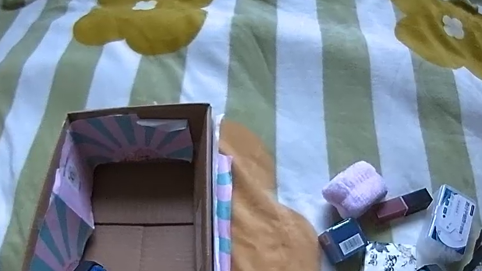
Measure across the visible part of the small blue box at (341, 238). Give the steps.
Real size ≈ 4.1 cm
Edge pixels: (334, 224), (351, 256)
Size in the image = √((351 - 334)² + (256 - 224)²) = 36 px
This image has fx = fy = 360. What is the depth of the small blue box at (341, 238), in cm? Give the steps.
Distance = focal length × real size / size in the image = 360 × 4.1 / 36 = 41.0 cm
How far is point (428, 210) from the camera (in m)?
0.42
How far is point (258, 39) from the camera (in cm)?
56.6
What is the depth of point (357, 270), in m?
0.40
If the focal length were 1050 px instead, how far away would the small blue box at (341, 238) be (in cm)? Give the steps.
Distance = focal length × real size / size in the image = 1050 × 4.1 / 36 = 119.6 cm
